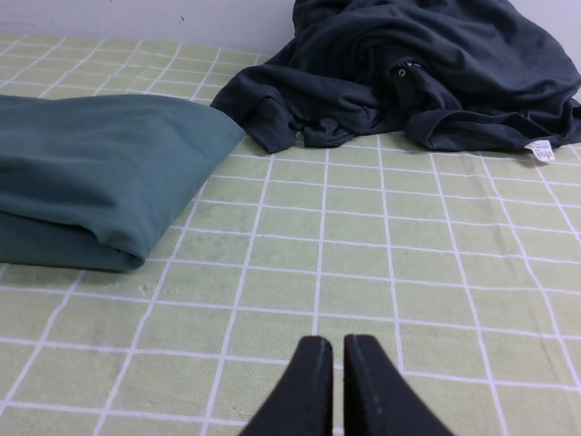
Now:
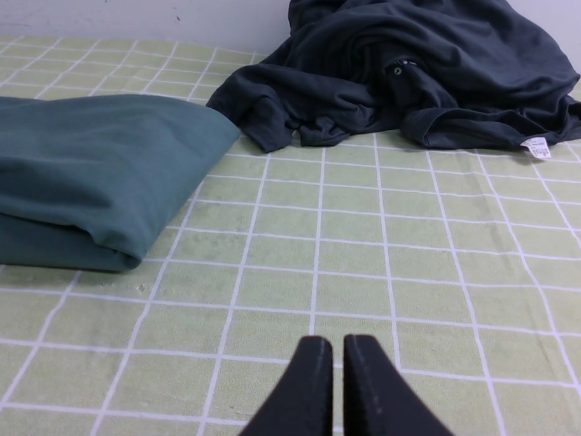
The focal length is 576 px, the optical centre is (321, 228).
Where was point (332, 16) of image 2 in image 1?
[337, 17]
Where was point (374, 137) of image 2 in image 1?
[378, 139]
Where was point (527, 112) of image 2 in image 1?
[531, 115]
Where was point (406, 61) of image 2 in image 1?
[410, 63]
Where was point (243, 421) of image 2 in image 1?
[244, 422]
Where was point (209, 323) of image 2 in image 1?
[212, 323]
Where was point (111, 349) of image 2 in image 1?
[114, 349]
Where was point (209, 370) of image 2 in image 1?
[211, 370]
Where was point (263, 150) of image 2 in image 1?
[267, 151]
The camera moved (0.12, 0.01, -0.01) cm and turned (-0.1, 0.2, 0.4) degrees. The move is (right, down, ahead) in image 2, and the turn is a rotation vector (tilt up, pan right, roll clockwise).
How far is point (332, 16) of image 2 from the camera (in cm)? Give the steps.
Same point in image 1: (337, 17)
Lens distortion: small
Corrected for the turn = (337, 17) rotated by (0.1, -0.2, -0.4) degrees = (334, 16)
Shift in x = 334 − 332 = 2 px, too small to triangulate
Depth ≈ 53.7 cm
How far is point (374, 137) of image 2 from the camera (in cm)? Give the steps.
Same point in image 1: (378, 139)
Lens distortion: small
Corrected for the turn = (378, 139) rotated by (0.1, -0.2, -0.4) degrees = (375, 138)
Shift in x = 375 − 374 = 1 px, too small to triangulate
Depth ≈ 54.3 cm
